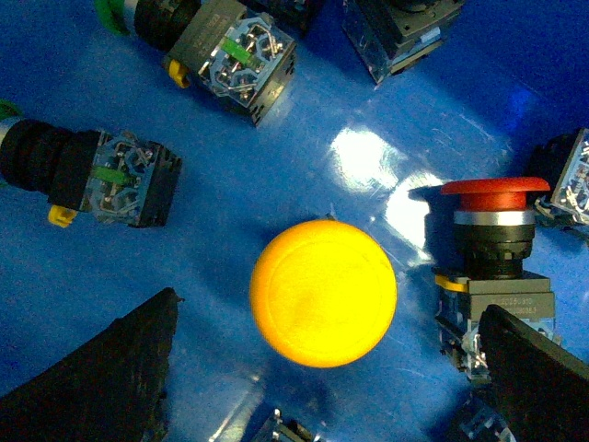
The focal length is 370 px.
Query: Is the red button located at (494, 197) still farther away than 2 cm along the line the tool tip is pointing?
a: No
b: Yes
Result: b: Yes
Query: With respect to the gripper, is the red button located at (494, 197) located on the left or on the right?
a: left
b: right
Result: b: right
Query: how much do we shift the wrist sideways to center the fingers on the yellow cap located at (322, 291)
Result: 0.2 cm left
Query: How far does the camera sit from the yellow cap located at (322, 291)?
a: 8.8 cm
b: 4.3 cm
Result: a: 8.8 cm
